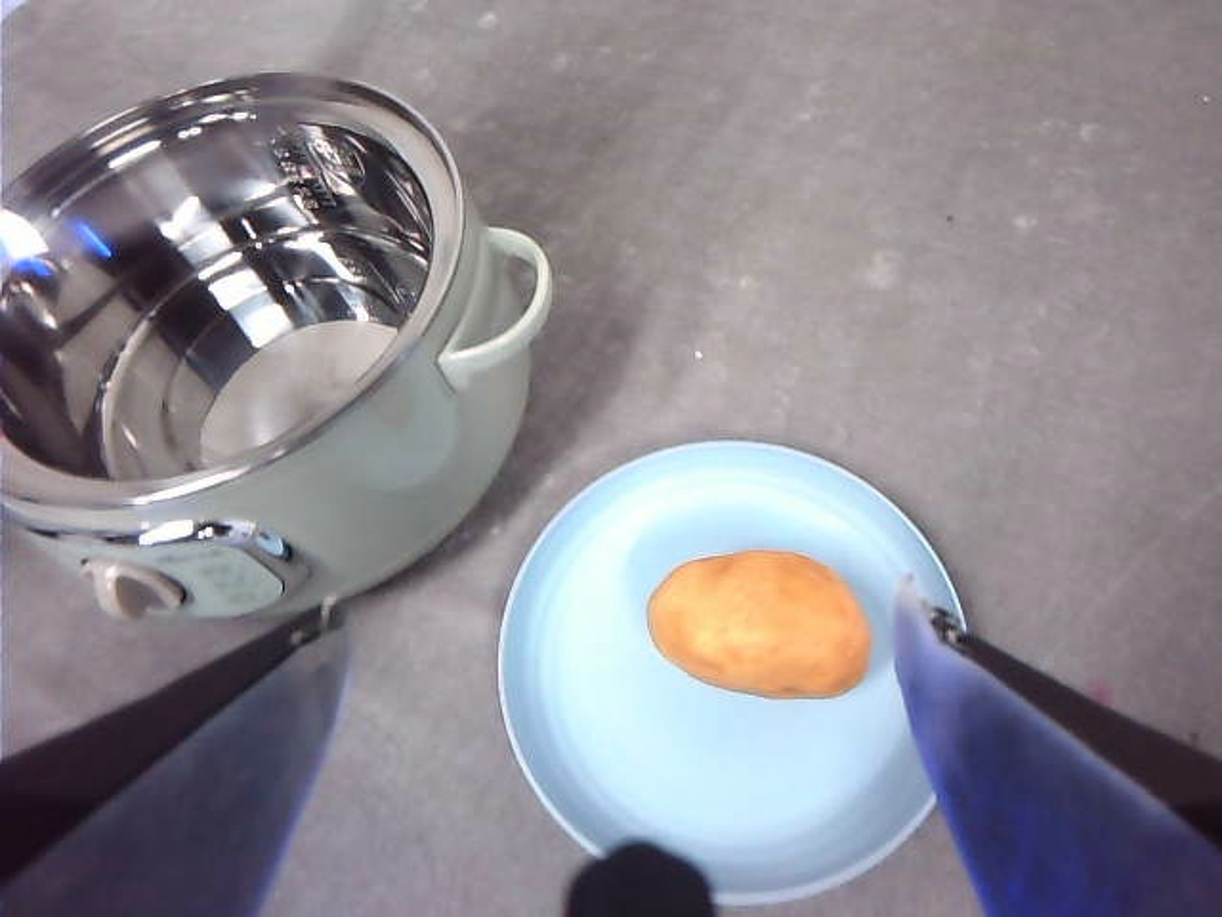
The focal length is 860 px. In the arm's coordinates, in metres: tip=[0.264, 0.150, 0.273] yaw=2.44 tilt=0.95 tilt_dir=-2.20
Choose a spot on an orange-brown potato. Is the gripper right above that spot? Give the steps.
Orange-brown potato: pixel (757, 621)
Where the gripper would land: (680, 866)
Error right in the image ≈ 0.034 m
Error up in the image ≈ 0.079 m
Image right, in the arm's axes = (cos(yaw), sin(yaw)) = (cos(2.44), sin(2.44)) = (-0.764, 0.645)
Image up, in the arm's axes = (-sin(yaw), cos(yaw)) = (-0.645, -0.764)
Move = error right · image right + error up · image up = 0.034 · (-0.764, 0.645) + 0.079 · (-0.645, -0.764) = (-0.077, -0.038) m
Target = tip + move = (0.264, 0.150) + (-0.077, -0.038) = (0.187, 0.112) m
Distance to move = √((-0.077)² + (-0.038)²) = 0.086 m
Lined up (within 0.02 m)? 0.086 ≥ 0.02, so no
